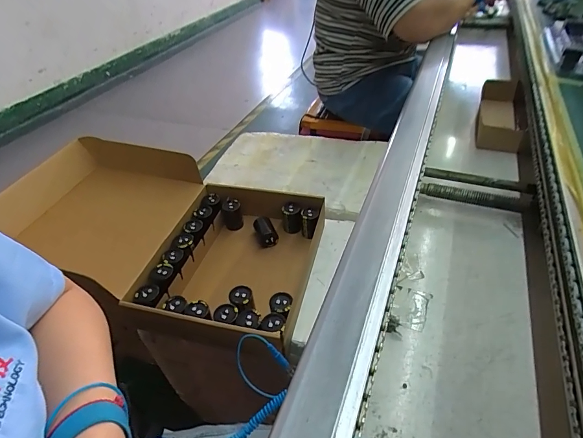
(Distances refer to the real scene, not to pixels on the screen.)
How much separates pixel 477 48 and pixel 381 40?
40.1 cm

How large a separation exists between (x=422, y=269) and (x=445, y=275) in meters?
0.028

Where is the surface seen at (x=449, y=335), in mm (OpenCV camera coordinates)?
(167, 124, 387)

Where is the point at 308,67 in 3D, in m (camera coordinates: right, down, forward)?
(0.083, -0.736, 1.781)

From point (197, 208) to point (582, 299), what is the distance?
600mm

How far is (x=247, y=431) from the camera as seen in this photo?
13.05 inches

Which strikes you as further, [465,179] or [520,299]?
[465,179]

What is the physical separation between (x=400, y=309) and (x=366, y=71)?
33.77 inches

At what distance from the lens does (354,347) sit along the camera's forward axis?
0.266m

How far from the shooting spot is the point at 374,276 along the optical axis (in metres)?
0.310

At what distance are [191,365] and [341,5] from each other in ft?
3.355

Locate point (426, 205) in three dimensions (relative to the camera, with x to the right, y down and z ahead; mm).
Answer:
(208, -21, 565)

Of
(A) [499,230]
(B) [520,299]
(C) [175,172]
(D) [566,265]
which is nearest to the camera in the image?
(D) [566,265]

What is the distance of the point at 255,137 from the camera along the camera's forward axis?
1.021m

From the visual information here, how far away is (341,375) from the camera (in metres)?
0.250

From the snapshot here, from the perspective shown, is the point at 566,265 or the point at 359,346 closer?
the point at 359,346

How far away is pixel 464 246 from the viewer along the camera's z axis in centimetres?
50.3

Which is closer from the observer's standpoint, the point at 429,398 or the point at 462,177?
the point at 429,398

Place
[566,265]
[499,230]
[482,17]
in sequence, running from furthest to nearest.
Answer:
1. [482,17]
2. [499,230]
3. [566,265]

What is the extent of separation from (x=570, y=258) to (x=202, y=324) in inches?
16.62

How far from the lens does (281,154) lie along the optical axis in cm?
94.7

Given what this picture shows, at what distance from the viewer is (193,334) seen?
531mm

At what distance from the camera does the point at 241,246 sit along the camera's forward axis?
692 millimetres
